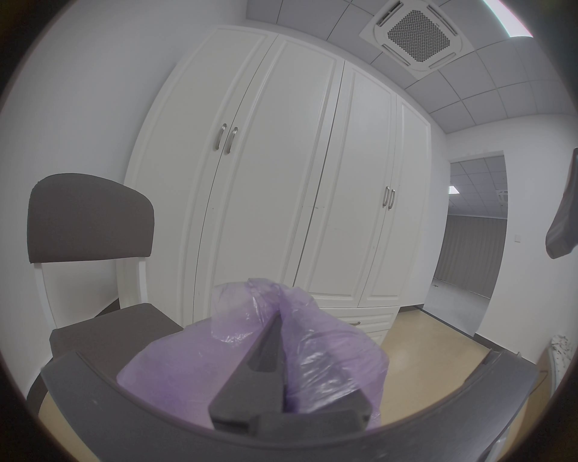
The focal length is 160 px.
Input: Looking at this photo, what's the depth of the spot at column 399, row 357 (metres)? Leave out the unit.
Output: 0.843
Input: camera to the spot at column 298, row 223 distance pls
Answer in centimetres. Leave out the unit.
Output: 61.6
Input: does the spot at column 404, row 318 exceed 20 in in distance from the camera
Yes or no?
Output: yes
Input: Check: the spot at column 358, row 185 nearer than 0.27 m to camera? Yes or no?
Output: no
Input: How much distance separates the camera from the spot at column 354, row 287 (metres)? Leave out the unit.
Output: 0.727
